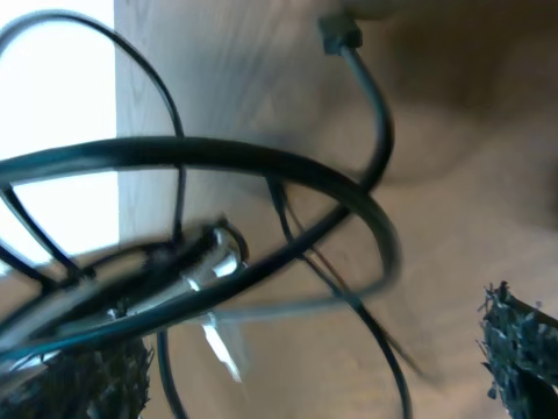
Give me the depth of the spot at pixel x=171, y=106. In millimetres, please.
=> 385
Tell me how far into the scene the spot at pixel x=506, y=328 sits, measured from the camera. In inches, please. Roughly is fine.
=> 3
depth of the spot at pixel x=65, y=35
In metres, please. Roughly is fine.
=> 0.50
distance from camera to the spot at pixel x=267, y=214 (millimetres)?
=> 267
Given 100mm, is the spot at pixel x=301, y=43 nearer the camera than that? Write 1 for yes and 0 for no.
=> 0
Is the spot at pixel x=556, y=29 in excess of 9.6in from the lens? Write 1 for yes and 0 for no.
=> 0
